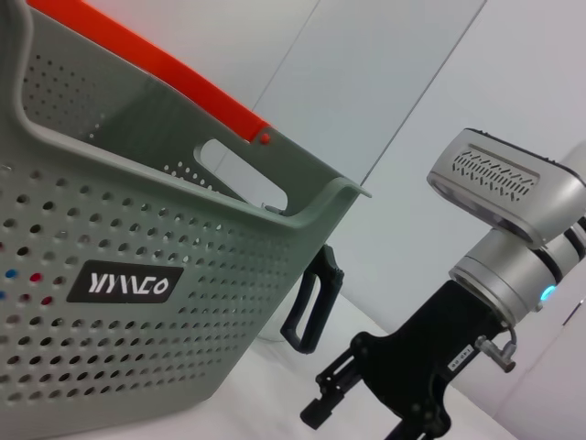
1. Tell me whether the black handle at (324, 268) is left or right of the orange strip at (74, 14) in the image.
right
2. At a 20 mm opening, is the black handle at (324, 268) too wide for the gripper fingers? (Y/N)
Y
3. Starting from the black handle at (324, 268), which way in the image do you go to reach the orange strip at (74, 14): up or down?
up
